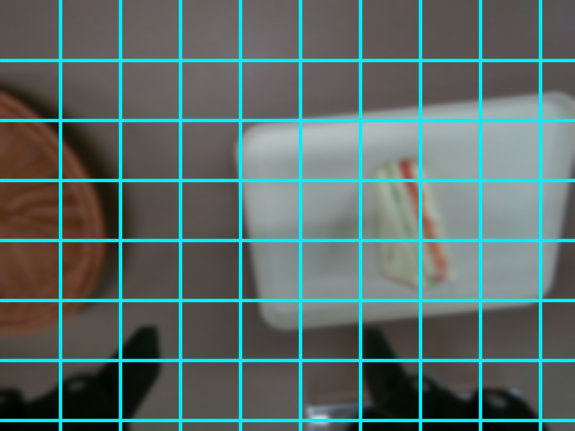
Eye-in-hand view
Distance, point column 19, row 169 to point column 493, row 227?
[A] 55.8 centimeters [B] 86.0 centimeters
A
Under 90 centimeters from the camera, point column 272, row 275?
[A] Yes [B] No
A
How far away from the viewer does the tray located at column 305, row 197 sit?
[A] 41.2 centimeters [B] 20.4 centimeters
A
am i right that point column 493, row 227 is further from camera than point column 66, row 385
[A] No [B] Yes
B
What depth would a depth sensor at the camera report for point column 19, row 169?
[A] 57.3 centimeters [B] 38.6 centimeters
B
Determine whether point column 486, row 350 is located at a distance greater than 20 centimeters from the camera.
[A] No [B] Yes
B
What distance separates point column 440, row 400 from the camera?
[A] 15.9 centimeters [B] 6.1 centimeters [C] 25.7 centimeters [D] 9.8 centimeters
D
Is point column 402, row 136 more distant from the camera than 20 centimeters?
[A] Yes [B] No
A
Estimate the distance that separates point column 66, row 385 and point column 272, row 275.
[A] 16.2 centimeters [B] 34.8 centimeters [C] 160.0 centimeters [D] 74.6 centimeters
B
